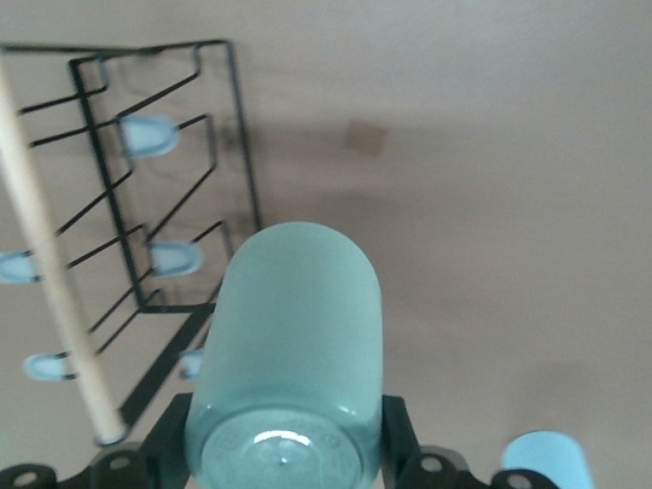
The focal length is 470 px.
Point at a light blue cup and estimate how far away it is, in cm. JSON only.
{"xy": [284, 426], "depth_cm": 12.3}
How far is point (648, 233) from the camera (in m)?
0.368
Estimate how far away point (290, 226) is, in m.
0.190
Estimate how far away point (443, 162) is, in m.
0.366
